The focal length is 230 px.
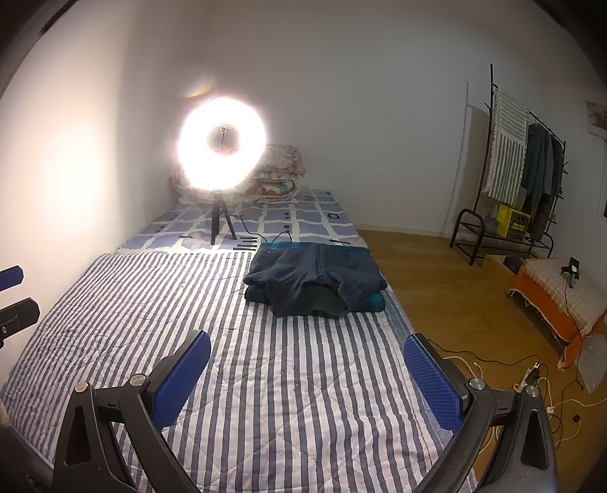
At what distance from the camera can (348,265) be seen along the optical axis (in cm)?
59.1

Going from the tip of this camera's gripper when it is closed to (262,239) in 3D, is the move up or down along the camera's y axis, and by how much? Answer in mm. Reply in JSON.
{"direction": "up", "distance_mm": 124}

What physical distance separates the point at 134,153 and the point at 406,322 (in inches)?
49.10

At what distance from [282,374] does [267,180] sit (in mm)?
1072

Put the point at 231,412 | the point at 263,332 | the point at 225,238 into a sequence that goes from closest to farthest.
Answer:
the point at 231,412 < the point at 263,332 < the point at 225,238

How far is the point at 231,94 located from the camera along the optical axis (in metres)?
1.332

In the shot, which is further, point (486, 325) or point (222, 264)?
point (486, 325)

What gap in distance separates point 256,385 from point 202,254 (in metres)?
0.489

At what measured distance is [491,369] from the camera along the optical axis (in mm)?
678

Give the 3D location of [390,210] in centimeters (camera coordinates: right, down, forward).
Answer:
(73.7, -44.2, 187.6)

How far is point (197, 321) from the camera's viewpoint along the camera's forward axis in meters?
0.447

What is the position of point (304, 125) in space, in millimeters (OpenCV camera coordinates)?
(3, -998, 1507)

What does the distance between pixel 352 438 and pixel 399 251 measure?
5.003 feet

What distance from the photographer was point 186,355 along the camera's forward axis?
83mm

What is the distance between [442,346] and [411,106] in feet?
5.718

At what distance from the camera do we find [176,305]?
0.483 meters

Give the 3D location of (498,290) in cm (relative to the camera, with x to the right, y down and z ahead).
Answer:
(135.5, 19.4, 121.4)

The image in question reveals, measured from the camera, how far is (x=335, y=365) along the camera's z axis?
1.267 ft

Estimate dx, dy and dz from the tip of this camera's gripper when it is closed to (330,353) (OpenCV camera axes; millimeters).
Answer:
(46, 131, 279)

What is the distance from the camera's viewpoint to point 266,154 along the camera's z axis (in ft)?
3.703

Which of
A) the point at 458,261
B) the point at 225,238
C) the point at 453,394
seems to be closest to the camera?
the point at 453,394

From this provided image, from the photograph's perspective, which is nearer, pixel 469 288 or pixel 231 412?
pixel 231 412

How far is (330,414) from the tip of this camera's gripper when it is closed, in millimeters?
262

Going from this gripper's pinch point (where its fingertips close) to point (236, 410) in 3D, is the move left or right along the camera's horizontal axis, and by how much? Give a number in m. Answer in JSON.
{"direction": "left", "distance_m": 0.103}

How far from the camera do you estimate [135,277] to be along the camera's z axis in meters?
0.559

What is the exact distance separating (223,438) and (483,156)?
264.7cm
